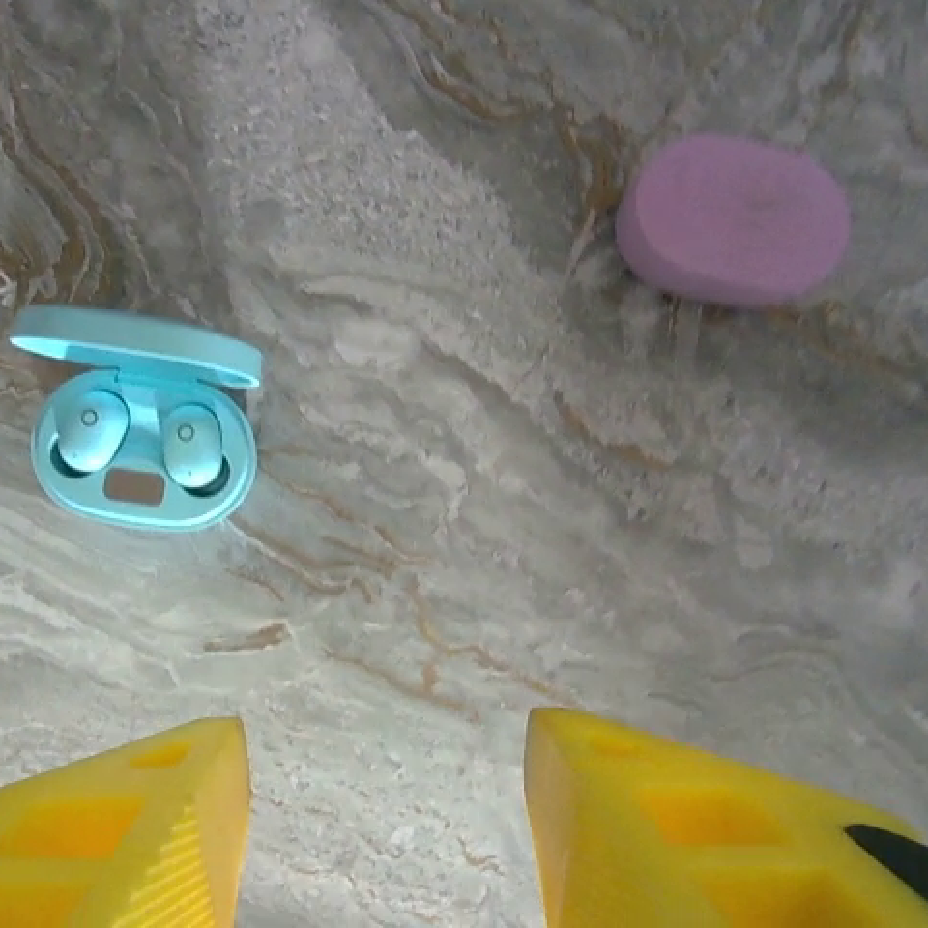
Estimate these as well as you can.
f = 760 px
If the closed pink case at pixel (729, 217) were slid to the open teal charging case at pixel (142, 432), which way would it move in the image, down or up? down
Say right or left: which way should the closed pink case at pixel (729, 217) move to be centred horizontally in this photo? left
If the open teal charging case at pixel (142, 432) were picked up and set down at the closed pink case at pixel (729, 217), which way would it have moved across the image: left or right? right
